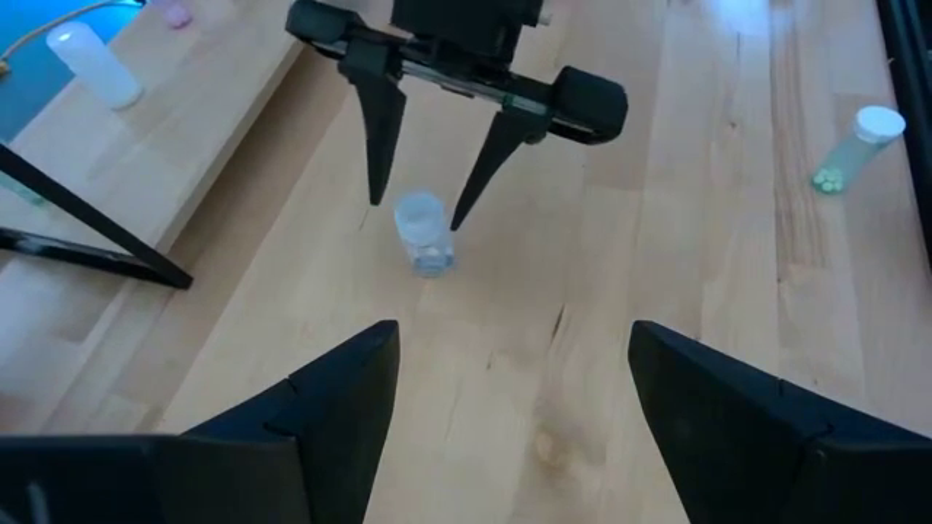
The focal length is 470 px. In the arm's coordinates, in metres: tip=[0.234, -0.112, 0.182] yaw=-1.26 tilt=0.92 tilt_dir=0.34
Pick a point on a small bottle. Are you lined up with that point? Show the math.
Small bottle: at (878, 130)
Where the gripper would land if lowered vertically: (501, 481)
Error right in the picture ≈ 0.245 m
Error up in the picture ≈ 0.191 m
Picture right, in the arm's axes = (cos(yaw), sin(yaw)) = (cos(-1.26), sin(-1.26)) = (0.306, -0.952)
Picture up, in the arm's axes = (-sin(yaw), cos(yaw)) = (0.952, 0.306)
Move = error right × picture right + error up × picture up = 0.245 × (0.306, -0.952) + 0.191 × (0.952, 0.306) = (0.257, -0.175) m
Goal = tip + move = (0.234, -0.112) + (0.257, -0.175) = (0.491, -0.287) m
Length of the move = √(0.257² + (-0.175)²) = 0.311 m
Lined up (within 0.02 m)? 0.311 ≥ 0.02, so no
